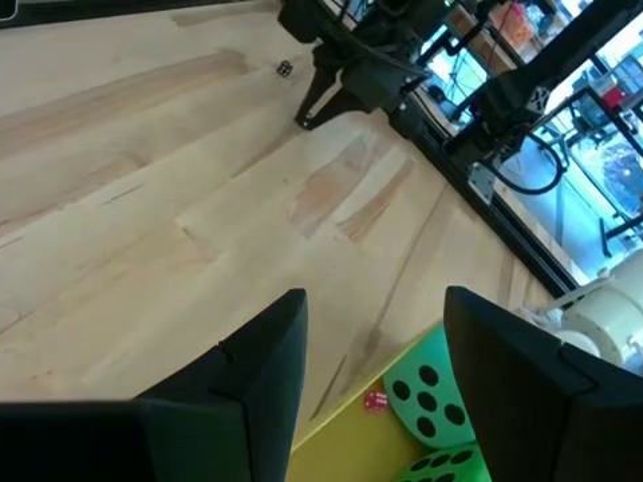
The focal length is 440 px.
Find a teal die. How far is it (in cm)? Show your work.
Location: (425, 400)
Edges: (411, 348), (440, 447)
Size in pixels = √((440 − 411)² + (447 − 348)²) = 103 px
Actual size ≈ 8.0 cm
Distance from the camera = focal length × actual size / size in pixels = 440 × 8.0 / 103 = 34.2 cm
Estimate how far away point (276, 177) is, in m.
0.430
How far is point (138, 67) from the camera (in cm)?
38.8
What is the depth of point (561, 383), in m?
0.062
